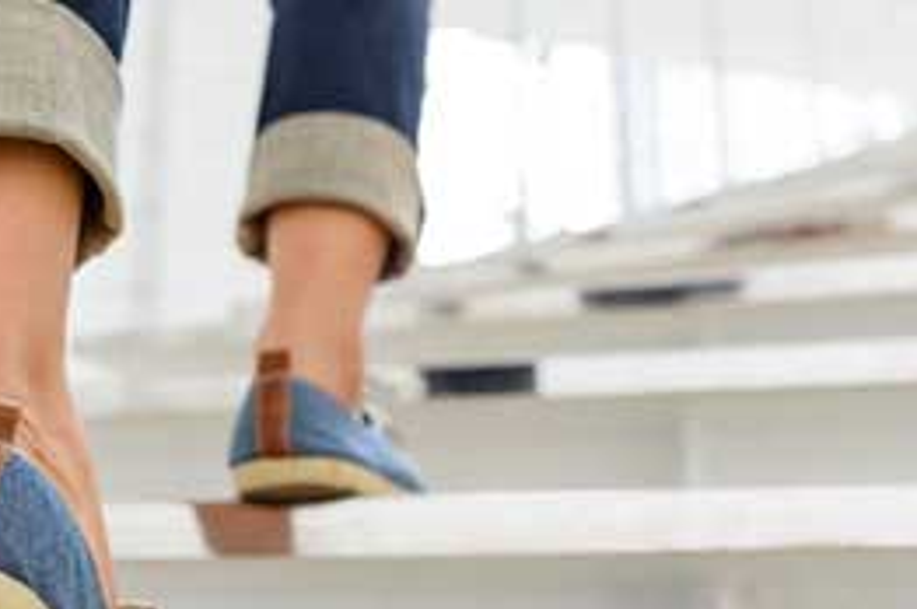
Q1. Tell me if the blue canvas shoe at <309, 442> would slide into a 100 millimetres opening without touching the sides. Write 1 for yes and 0 for no.
A1. 1

Q2. Give me the direct distance from the blue canvas shoe at <309, 442> to the rolled denim cuff at <334, 176>. (in mm) Just the number.
A2. 182

Q3. will need to grip the rolled denim cuff at <334, 176>, how wide is it
(in mm) Just the number.
A3. 112

